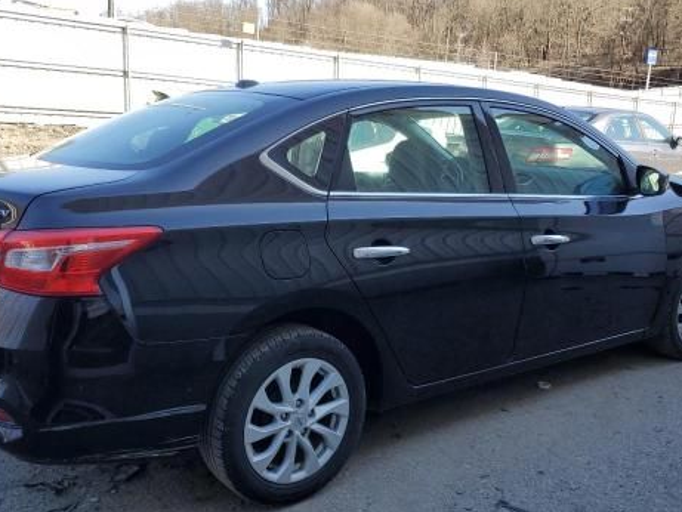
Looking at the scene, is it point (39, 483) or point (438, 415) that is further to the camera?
point (438, 415)

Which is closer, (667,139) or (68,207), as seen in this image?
(68,207)

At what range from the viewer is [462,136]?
3565 millimetres

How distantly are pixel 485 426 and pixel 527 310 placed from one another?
0.62 metres

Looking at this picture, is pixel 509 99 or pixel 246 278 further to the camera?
pixel 509 99

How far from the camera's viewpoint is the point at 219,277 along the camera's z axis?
261 centimetres

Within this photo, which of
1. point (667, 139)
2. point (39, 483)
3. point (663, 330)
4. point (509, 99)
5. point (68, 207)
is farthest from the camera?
point (667, 139)

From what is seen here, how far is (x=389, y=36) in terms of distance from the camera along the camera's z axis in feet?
255

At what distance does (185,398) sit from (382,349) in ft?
2.96

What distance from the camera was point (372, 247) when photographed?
3.01 metres

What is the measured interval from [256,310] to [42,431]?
0.81 meters

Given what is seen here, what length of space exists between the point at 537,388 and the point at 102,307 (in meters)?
2.69

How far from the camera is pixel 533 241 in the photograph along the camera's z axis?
360 cm

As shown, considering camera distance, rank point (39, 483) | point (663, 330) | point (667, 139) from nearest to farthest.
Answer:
point (39, 483) < point (663, 330) < point (667, 139)

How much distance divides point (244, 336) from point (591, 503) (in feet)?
5.11

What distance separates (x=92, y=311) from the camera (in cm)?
239

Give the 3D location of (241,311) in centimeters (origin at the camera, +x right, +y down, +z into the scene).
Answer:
(-35, 20, 265)

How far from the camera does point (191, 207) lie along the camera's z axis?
2.61 m

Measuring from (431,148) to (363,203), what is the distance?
1.86 ft

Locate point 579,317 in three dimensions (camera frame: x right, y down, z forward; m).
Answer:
(1.24, 0.32, 3.90)

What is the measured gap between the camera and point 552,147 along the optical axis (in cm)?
403

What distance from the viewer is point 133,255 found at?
8.03 ft

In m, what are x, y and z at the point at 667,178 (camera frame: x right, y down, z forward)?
(1.96, -0.46, 4.51)
